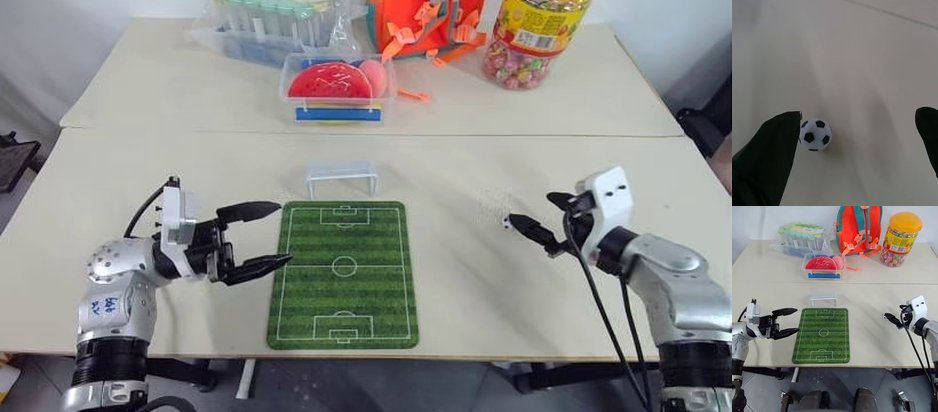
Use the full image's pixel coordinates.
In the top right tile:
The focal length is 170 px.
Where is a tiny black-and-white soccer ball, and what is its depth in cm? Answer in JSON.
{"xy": [815, 134], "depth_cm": 13.0}
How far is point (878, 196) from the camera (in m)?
0.12
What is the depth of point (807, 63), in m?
0.19
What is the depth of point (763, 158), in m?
0.06
